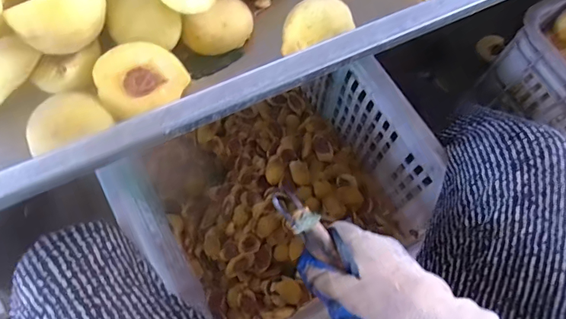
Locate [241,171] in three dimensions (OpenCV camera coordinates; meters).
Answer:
(-0.069, 0.018, 0.713)

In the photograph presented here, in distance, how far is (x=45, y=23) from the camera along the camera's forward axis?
30.8cm

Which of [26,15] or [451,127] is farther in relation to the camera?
[451,127]

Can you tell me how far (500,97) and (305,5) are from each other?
1.464ft

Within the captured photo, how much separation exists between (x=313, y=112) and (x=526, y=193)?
44.9 centimetres

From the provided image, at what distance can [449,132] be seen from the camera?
1.650ft

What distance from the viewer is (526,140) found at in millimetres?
393

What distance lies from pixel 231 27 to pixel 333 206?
0.34 m

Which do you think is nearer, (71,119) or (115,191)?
(71,119)

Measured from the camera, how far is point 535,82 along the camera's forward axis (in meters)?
0.60

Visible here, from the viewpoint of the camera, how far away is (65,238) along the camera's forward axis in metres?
0.36

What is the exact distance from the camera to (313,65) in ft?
1.10

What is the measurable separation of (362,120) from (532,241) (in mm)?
299

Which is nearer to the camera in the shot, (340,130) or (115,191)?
(115,191)

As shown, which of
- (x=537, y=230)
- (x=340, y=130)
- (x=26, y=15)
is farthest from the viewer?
(x=340, y=130)

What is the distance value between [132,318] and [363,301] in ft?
0.60

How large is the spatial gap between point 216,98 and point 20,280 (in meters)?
0.22

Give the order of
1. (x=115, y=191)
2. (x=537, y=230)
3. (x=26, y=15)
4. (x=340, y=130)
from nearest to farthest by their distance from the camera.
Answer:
1. (x=26, y=15)
2. (x=537, y=230)
3. (x=115, y=191)
4. (x=340, y=130)

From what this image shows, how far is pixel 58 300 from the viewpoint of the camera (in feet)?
1.10

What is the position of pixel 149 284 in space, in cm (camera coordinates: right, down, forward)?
(-11.4, 10.6, 37.6)

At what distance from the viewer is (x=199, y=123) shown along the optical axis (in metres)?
0.32

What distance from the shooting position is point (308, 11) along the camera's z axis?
37.8 cm

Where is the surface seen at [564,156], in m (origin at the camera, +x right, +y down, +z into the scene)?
(0.244, -0.003, 0.377)
